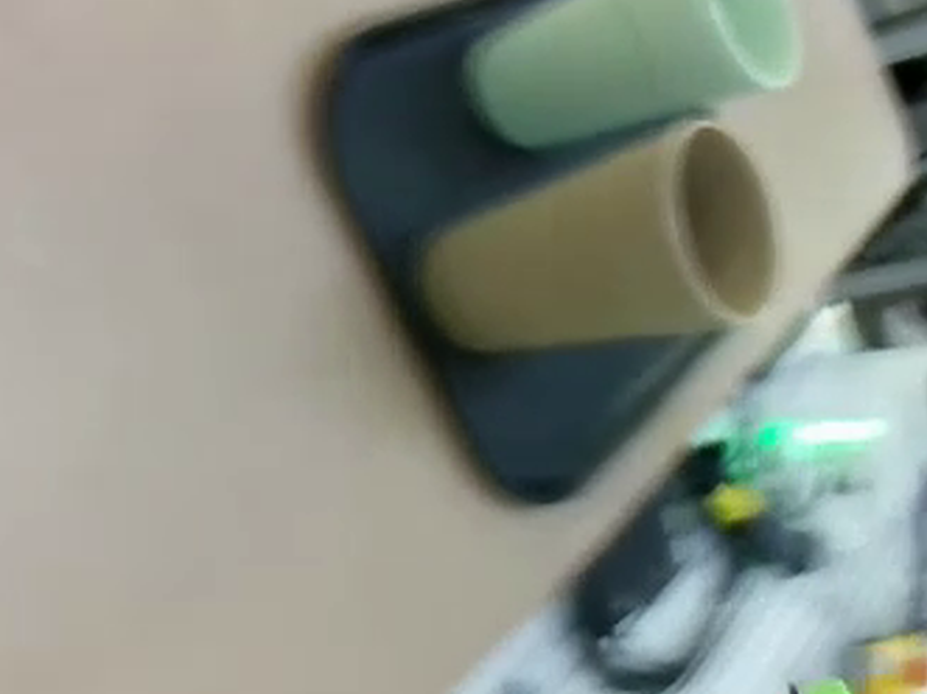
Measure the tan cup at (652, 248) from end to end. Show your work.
True size ≈ 16.0 cm
Edges: (452, 335), (765, 200)
Size in pixels = √((765 - 452)² + (335 - 200)²) = 341 px
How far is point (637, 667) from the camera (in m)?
0.777
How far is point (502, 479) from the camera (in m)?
0.504
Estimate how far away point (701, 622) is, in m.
0.855
